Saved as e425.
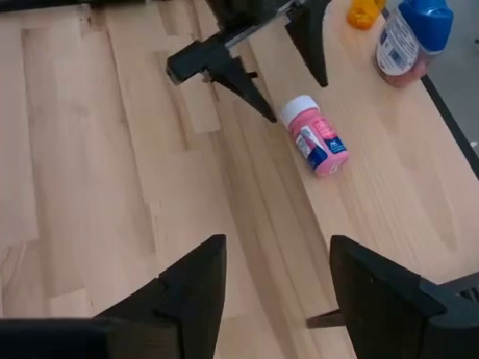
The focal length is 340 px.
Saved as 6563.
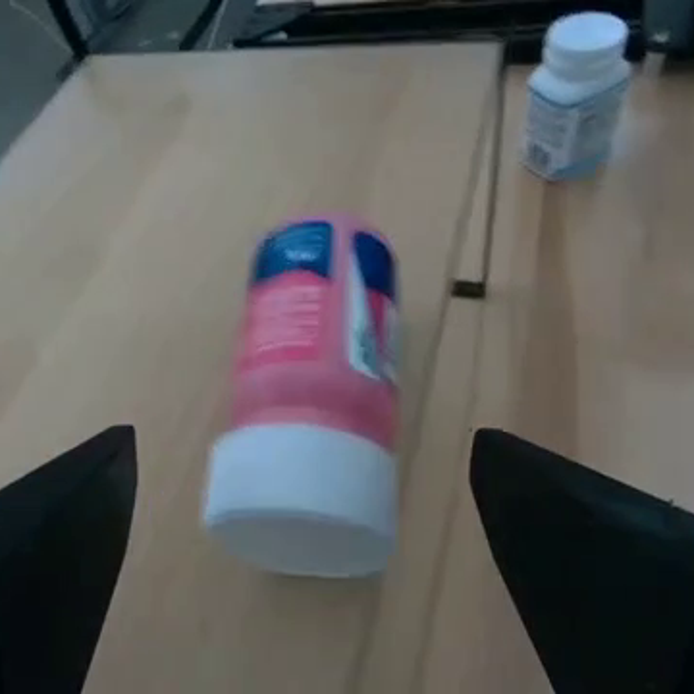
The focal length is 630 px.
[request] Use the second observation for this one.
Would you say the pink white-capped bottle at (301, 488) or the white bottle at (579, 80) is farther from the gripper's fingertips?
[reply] The white bottle
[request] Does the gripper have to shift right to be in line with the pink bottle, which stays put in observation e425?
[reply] Yes
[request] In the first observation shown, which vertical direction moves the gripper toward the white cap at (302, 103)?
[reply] Up
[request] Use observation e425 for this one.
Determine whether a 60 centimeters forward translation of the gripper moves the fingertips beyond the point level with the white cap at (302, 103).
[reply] Yes
